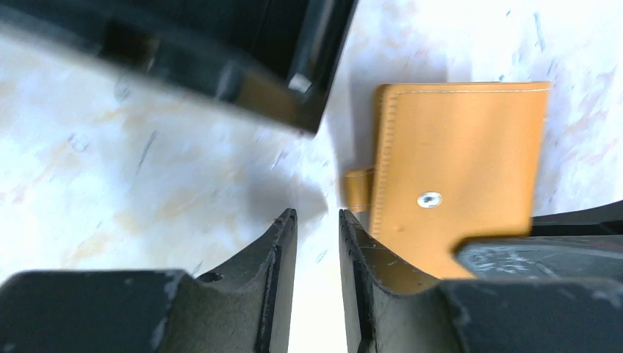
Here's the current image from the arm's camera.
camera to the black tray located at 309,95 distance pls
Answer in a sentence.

Looking through the camera, the black tray located at 309,95 is about 4.3 inches away.

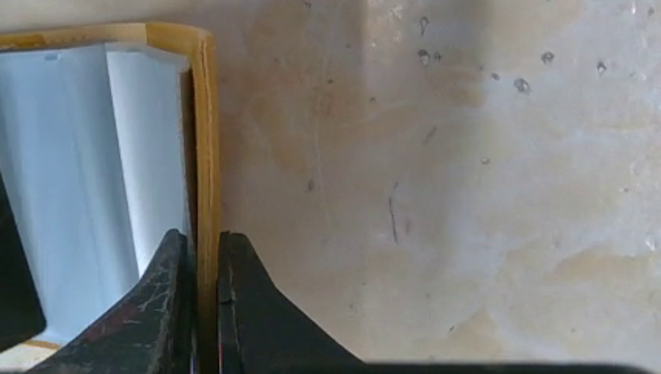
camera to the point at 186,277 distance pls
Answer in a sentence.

Looking through the camera, the point at 186,277 is about 4.5 inches away.

